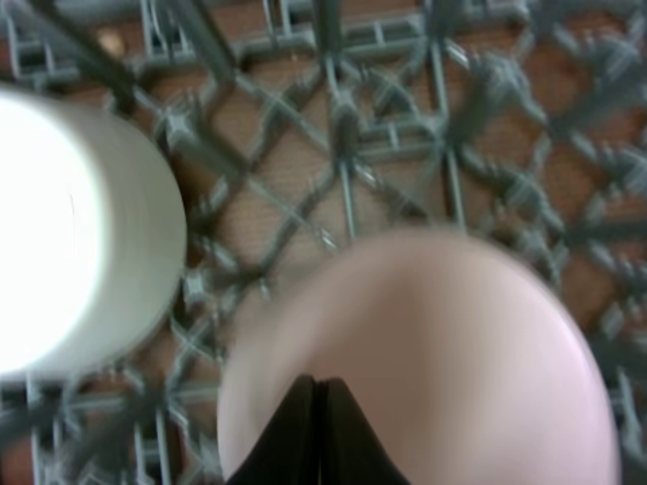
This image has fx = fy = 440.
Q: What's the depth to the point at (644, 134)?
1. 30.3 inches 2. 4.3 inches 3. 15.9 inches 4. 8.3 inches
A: 4. 8.3 inches
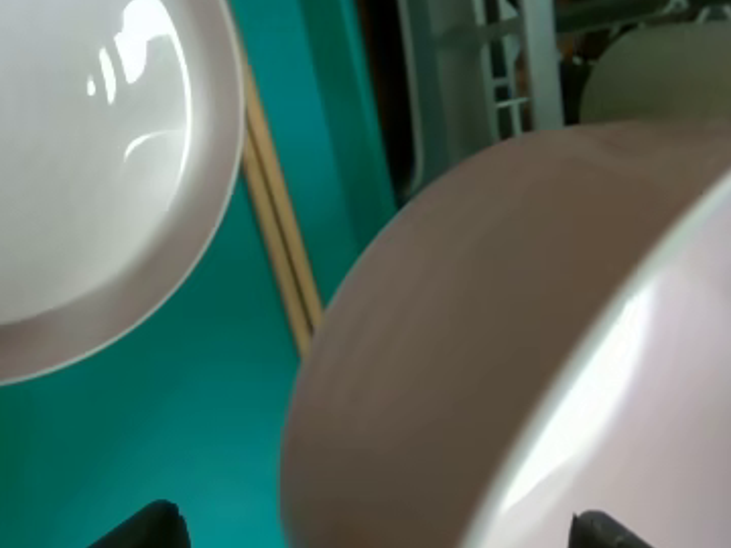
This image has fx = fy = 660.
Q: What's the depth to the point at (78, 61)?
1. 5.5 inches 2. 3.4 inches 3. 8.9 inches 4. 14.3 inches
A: 3. 8.9 inches
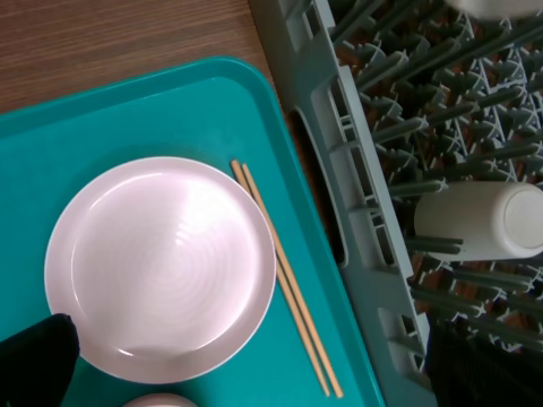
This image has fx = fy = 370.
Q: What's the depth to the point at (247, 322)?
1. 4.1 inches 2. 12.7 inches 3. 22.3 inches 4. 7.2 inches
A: 2. 12.7 inches
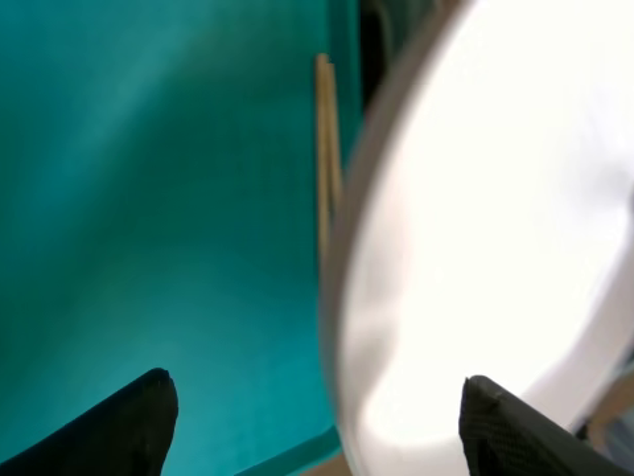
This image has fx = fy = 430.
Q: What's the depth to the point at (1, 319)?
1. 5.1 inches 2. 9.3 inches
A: 2. 9.3 inches
